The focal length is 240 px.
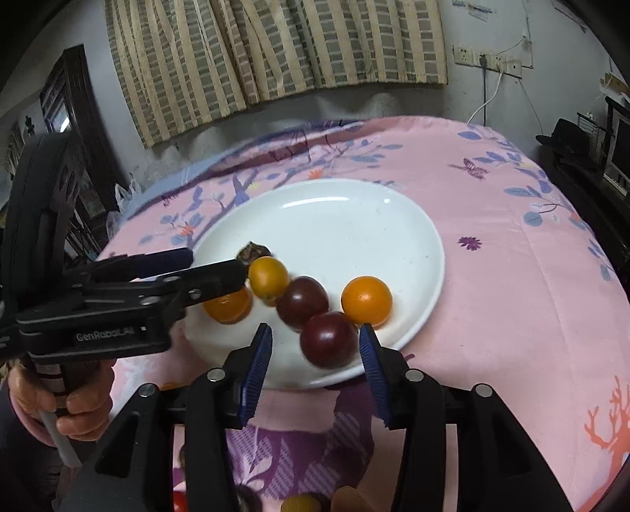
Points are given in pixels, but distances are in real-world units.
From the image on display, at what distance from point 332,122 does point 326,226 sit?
0.29 metres

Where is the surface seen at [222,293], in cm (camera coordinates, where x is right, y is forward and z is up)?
(-5.3, 12.8, -1.4)

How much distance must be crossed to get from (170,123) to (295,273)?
1.13 m

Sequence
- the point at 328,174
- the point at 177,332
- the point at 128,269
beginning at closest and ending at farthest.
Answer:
the point at 128,269 → the point at 177,332 → the point at 328,174

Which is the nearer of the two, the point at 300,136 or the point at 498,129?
the point at 300,136

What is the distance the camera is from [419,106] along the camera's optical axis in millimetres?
755

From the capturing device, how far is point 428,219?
21.2 cm

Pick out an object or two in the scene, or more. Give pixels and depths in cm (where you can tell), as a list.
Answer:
- striped curtain (275, 51)
- white plate (354, 220): 27.1 cm
- dark plum (328, 339): 14.5 cm

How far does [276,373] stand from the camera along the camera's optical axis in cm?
16.1

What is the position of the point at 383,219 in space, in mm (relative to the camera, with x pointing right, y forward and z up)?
(74, 256, 53)

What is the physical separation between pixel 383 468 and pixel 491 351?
11.6cm

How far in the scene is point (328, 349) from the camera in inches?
5.67

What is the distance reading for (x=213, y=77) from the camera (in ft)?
2.14

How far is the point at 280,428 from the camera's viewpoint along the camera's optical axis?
0.14 meters

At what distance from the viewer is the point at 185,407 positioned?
6.3 centimetres

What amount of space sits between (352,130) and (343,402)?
488 millimetres

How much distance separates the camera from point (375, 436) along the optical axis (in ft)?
0.42

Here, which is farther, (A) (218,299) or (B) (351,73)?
(B) (351,73)
